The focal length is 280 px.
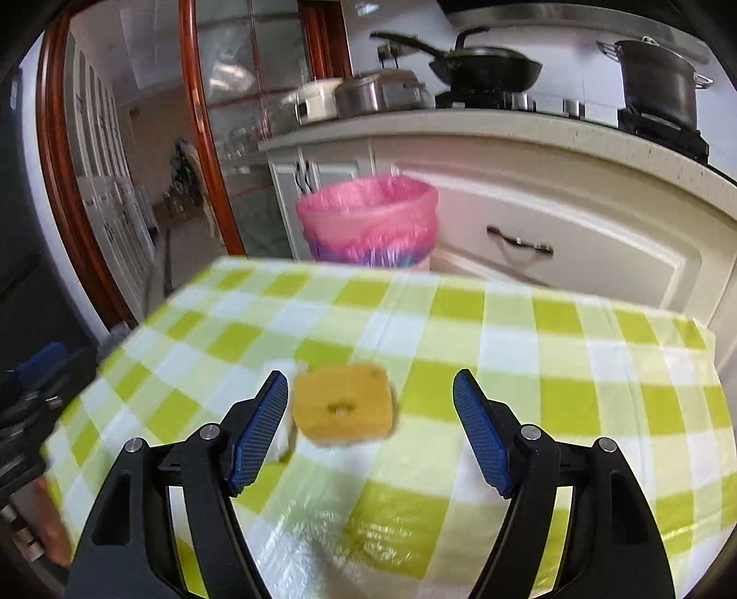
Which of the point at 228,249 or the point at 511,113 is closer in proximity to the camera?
the point at 511,113

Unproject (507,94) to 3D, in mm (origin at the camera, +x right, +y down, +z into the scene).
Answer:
(307, -472, 451)

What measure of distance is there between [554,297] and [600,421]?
0.165 metres

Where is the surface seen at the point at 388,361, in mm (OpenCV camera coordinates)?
(16, 50, 247)

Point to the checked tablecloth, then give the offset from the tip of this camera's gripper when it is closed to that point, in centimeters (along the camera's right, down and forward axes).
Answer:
(575, 368), offset (18.2, 2.0, 7.2)

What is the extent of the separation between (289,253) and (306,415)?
5.101ft

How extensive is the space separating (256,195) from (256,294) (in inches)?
47.22

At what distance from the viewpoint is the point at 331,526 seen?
0.137m

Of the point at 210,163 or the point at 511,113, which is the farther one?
the point at 210,163

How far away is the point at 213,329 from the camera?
1.050 ft

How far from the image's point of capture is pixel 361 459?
0.176m

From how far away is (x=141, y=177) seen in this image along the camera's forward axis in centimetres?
341.2

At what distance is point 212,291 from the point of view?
40.0 cm

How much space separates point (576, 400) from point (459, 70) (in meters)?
0.679

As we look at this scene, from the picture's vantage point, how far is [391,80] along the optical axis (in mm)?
772

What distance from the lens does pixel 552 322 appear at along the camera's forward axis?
25.1 centimetres

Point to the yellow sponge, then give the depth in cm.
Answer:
(344, 405), 18.1 cm

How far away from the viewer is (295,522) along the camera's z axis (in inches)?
5.51

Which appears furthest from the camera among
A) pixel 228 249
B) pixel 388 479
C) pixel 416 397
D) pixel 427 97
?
pixel 228 249
